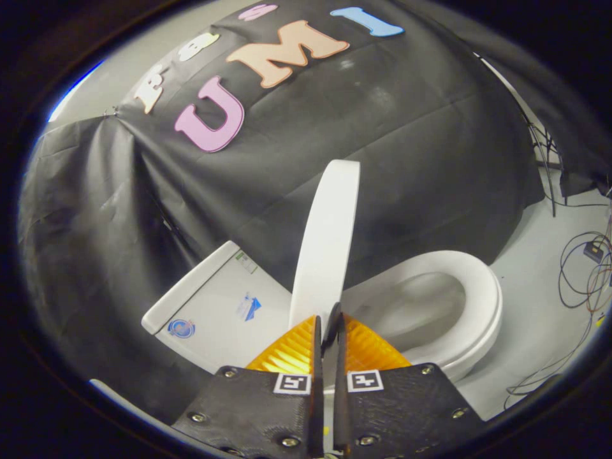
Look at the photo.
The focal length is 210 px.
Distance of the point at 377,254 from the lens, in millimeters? 709 millimeters.
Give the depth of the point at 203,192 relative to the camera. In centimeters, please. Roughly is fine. The camera is 79 centimeters from the point at 203,192.
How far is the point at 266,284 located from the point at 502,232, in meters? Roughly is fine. About 0.85 meters, straight-line.
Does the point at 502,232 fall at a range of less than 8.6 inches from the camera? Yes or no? No.
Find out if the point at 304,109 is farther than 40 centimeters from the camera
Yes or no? Yes.
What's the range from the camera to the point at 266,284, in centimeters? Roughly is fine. Roughly 53 centimeters.
